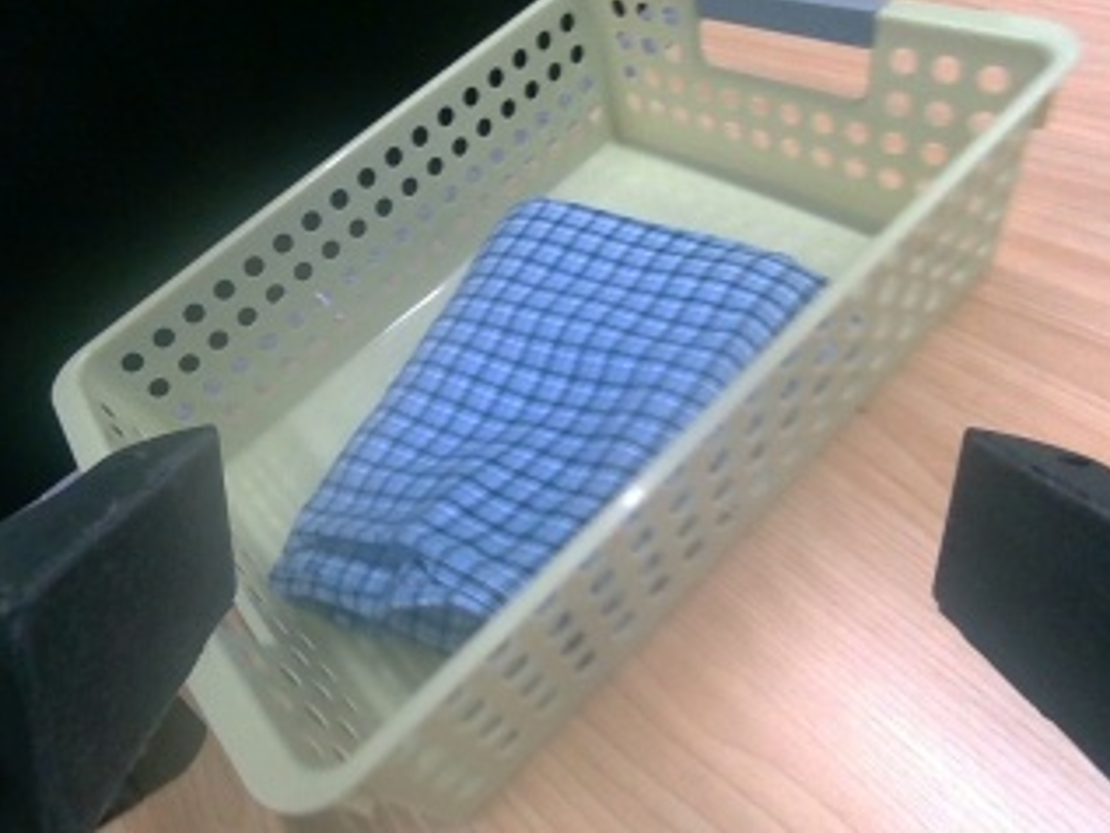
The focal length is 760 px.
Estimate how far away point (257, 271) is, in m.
0.31
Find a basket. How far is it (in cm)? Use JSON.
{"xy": [590, 113], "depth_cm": 37.5}
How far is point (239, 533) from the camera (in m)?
0.31
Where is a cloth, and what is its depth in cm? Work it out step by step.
Position in the image: (611, 316)
Edges: (315, 601), (684, 232)
Apparent span = √((684 - 315)² + (601 - 232)²) = 522 px
True span ≈ 18.4 cm
Distance = focal length · true span / apparent span = 760 · 18.4 / 522 = 26.8 cm
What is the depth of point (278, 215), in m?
0.30
